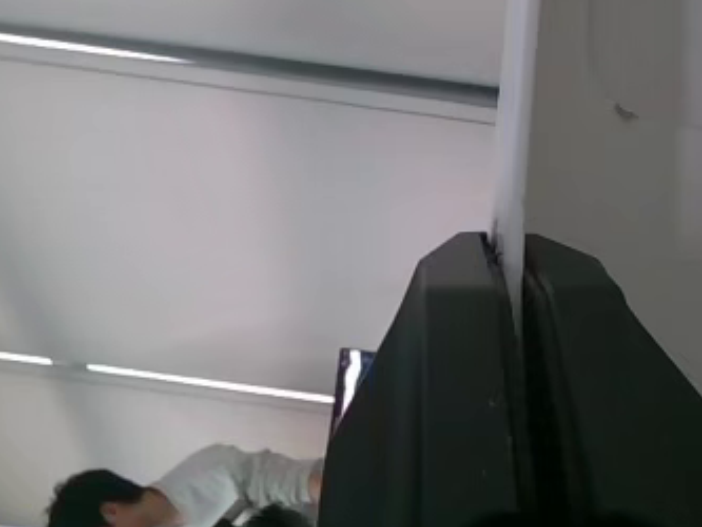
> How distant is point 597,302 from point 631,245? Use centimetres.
4.9
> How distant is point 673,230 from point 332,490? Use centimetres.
7.9
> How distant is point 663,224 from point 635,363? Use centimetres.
6.0
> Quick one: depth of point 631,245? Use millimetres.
120
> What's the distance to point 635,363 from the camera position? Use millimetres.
69
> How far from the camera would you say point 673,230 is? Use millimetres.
122
